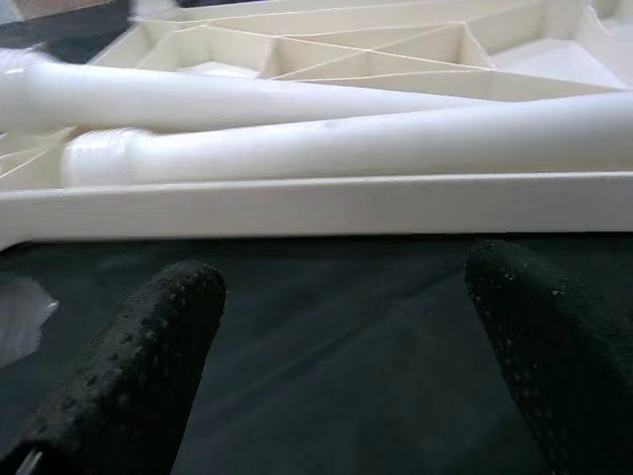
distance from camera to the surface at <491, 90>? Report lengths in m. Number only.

0.25

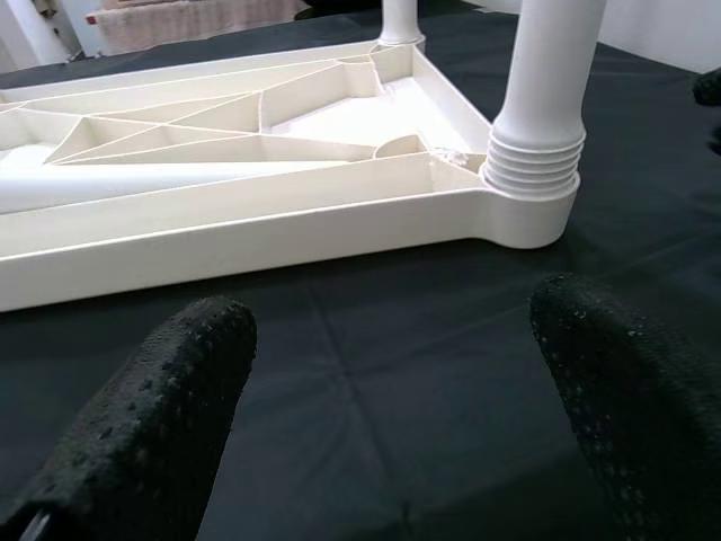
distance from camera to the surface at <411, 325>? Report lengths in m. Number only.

0.22

